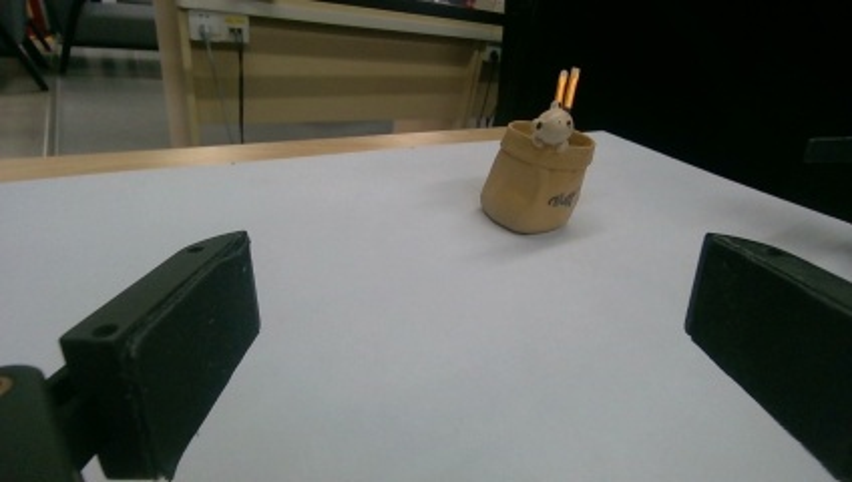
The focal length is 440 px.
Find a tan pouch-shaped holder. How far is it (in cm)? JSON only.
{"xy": [533, 183], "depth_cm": 34.3}
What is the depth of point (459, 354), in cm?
23.2
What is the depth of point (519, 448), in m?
0.19
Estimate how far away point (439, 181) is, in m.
0.43
